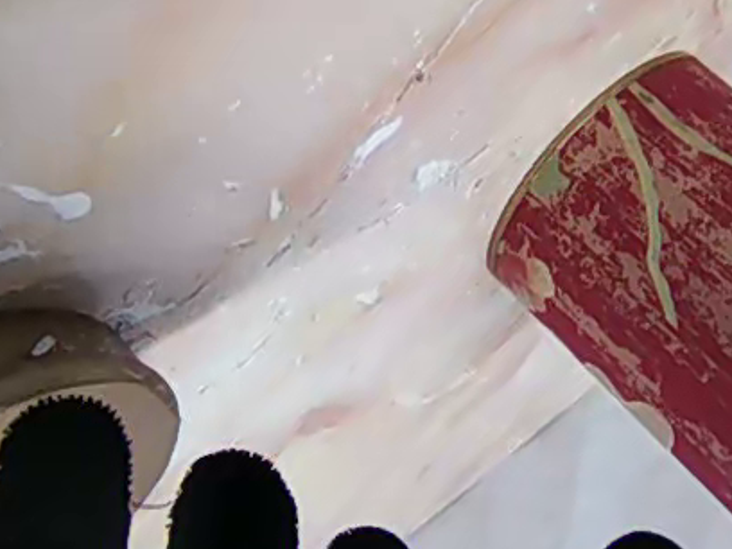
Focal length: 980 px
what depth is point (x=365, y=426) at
35.7 centimetres
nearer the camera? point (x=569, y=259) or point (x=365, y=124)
Point (x=365, y=124)
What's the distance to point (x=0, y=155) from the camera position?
15.4 centimetres
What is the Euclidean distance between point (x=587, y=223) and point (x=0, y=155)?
18.5 centimetres
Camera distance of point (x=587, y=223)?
29.2 centimetres
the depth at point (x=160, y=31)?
15.9 centimetres
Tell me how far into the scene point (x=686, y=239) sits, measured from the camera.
27.8 centimetres
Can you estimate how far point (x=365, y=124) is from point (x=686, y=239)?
11.2 centimetres
